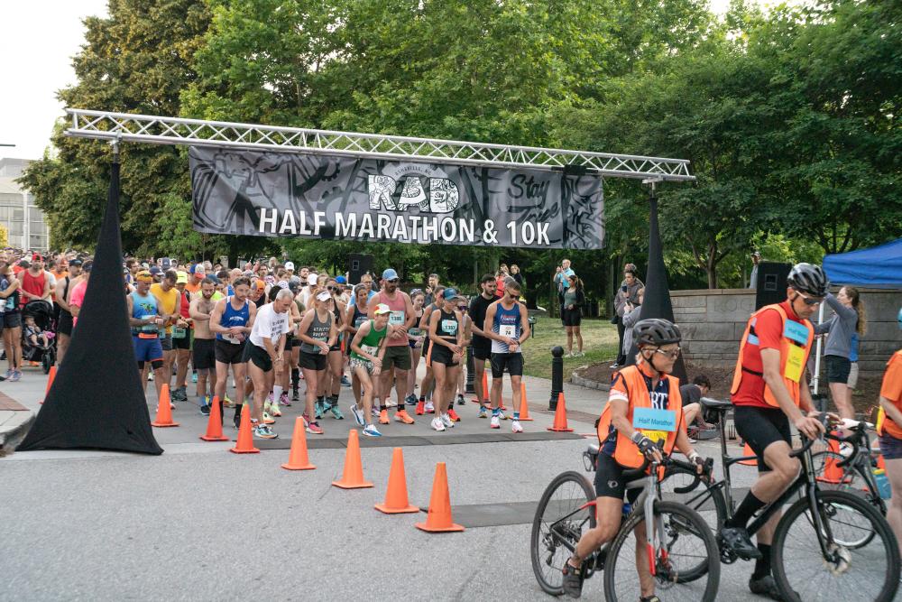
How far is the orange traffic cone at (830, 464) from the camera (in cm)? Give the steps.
Edges: (838, 442), (826, 482)
Actual size ≈ 28.7 cm
Size in pixels = sqrt((838 - 826)^2 + (482 - 442)^2) = 42 px
Focal length ≈ 930 px
Depth = focal length * actual size / size in pixels = 930 * 28.7 / 42 = 635.5 cm
